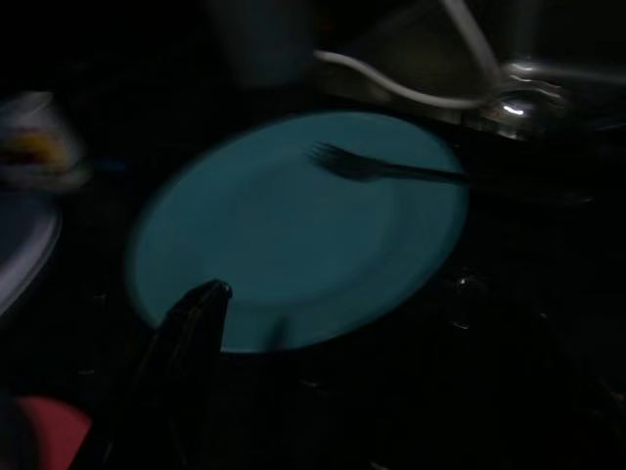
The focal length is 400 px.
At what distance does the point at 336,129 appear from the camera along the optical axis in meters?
0.30

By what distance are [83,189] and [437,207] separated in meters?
0.34

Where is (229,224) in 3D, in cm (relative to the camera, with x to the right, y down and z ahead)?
(-5.9, -0.5, 26.8)

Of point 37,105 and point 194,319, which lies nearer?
point 194,319

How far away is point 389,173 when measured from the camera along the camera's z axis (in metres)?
0.26

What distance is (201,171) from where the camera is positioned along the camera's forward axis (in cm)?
30.4

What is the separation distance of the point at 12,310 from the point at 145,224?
0.363 feet

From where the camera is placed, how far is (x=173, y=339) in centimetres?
7.9

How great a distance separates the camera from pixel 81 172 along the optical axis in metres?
0.39

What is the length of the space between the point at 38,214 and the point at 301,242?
0.840 ft

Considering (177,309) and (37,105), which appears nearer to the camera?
(177,309)

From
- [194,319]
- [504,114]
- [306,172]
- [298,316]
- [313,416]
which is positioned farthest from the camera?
[504,114]

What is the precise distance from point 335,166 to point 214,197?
0.297 ft

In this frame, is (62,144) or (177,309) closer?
(177,309)

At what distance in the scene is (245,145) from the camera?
31.8cm

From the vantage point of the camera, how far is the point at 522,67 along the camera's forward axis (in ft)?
2.10

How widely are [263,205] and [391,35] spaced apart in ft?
1.09

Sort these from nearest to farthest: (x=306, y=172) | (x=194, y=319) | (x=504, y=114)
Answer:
(x=194, y=319) < (x=306, y=172) < (x=504, y=114)

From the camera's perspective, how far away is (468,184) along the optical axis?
0.747 feet

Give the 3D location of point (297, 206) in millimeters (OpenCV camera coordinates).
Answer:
(-13, -17, 264)

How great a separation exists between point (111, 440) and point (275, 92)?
408mm

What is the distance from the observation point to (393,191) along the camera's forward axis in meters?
0.24

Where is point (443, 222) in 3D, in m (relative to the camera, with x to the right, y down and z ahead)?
(0.065, -0.005, 0.204)
